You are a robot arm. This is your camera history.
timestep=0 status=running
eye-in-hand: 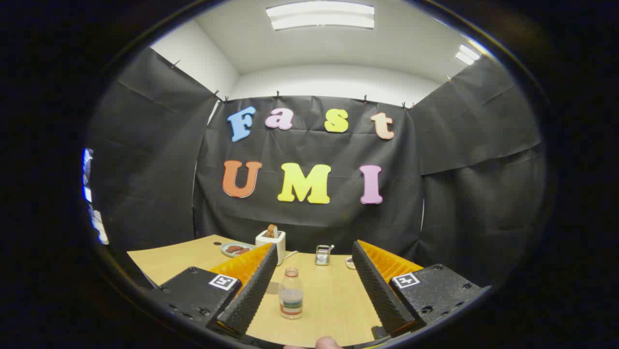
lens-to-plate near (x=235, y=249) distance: 711 mm.
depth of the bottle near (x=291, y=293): 284 mm.
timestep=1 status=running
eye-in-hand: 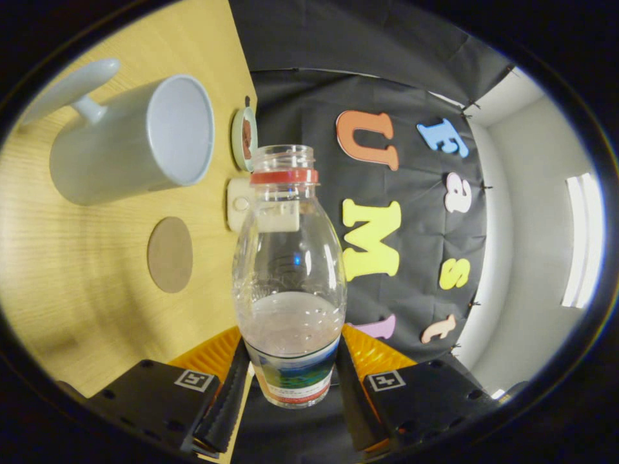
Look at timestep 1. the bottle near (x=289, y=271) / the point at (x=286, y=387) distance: 94 mm.
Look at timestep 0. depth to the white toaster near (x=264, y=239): 635 mm.
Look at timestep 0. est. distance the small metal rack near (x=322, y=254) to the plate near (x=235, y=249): 471 mm.
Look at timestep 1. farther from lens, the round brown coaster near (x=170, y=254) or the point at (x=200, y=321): The point at (x=200, y=321).
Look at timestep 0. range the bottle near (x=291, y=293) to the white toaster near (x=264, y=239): 389 mm.
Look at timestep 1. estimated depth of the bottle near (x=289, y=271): 89 mm.
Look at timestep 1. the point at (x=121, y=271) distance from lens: 146 mm.
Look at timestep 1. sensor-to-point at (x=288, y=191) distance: 92 mm.
